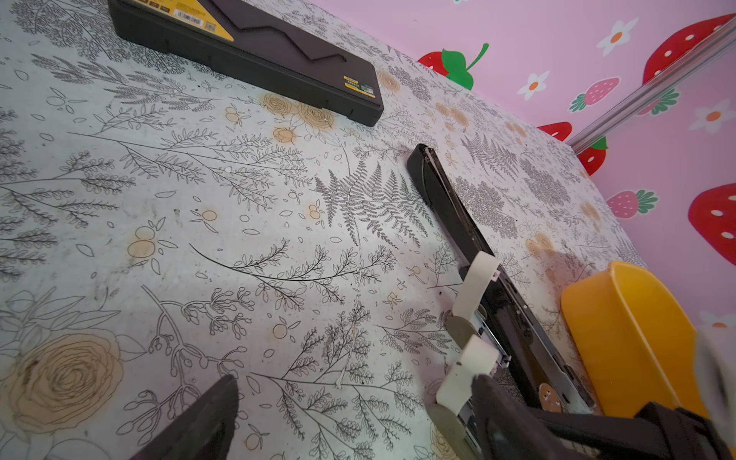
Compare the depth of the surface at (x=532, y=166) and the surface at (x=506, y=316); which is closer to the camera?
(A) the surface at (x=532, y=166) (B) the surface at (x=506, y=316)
B
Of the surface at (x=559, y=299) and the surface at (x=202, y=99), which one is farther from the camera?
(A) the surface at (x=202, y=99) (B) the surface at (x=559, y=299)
B
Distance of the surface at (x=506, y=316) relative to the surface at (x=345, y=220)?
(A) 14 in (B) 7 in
B
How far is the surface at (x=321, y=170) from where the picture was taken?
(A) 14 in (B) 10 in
B
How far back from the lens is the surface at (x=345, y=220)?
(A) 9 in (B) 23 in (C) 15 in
A
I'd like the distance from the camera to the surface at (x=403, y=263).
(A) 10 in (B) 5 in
A
